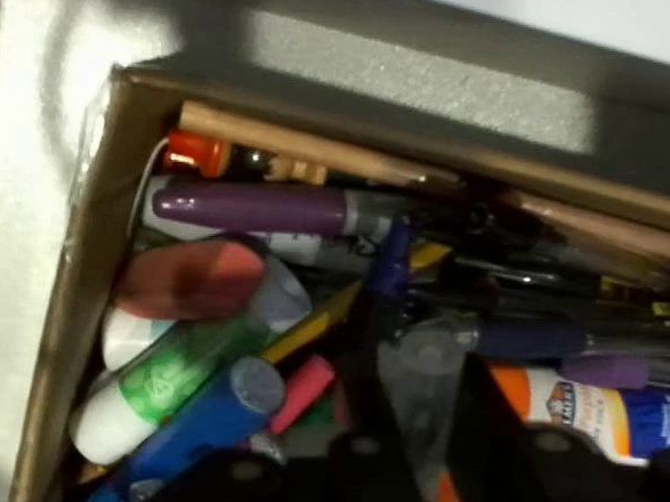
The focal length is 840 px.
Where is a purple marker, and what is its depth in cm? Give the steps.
Pixel: (229, 205)
Endpoints: (152, 201), (393, 216)
Size in pixels = √((393 − 152)² + (216 − 201)²) = 241 px
Actual size ≈ 6.3 cm
Distance = focal length × actual size / size in pixels = 840 × 6.3 / 241 = 22.0 cm
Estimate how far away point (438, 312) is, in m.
0.228
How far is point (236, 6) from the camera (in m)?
0.265
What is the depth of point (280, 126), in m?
0.208
